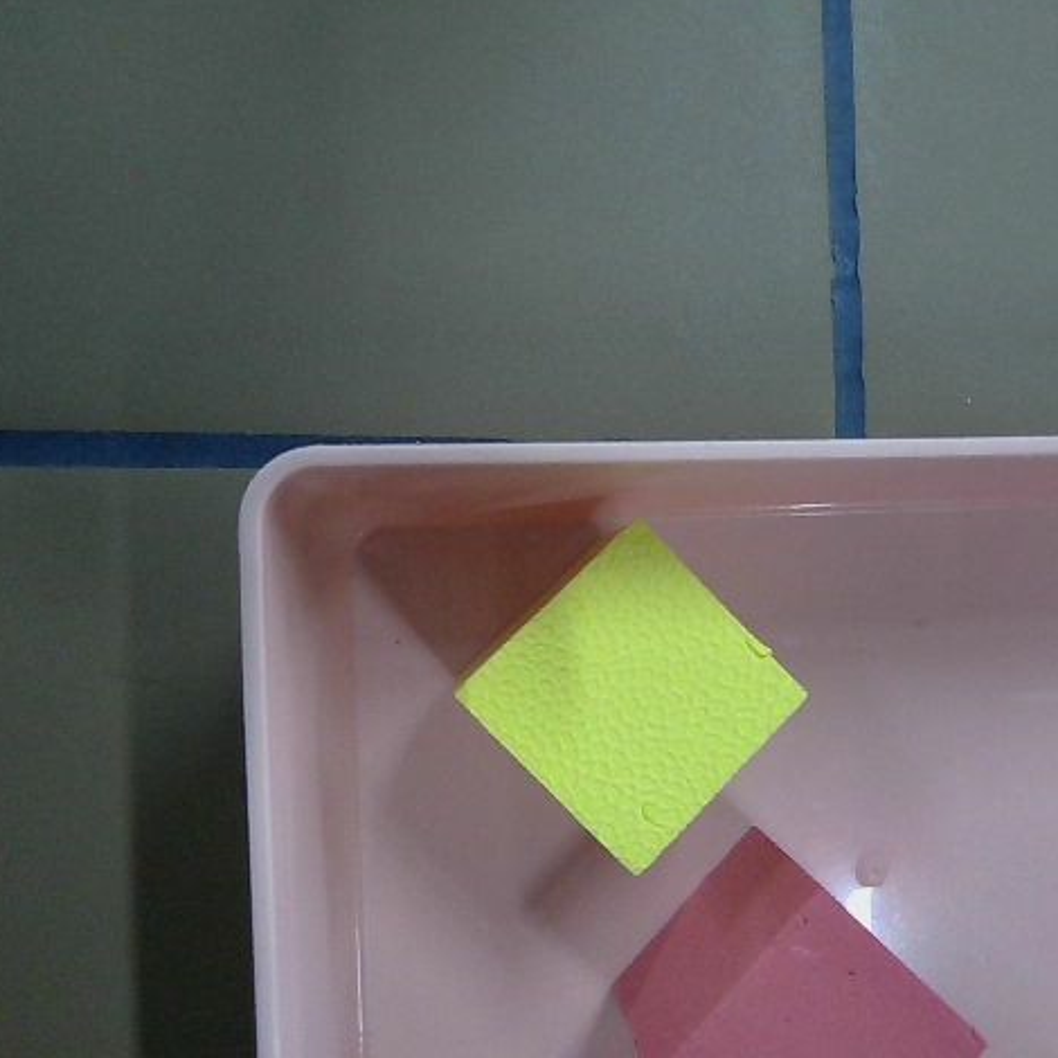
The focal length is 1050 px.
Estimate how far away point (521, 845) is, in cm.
30.4
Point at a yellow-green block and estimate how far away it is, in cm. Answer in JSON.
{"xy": [635, 696], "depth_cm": 25.2}
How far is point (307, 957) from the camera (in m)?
0.225
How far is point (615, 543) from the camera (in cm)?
25.4
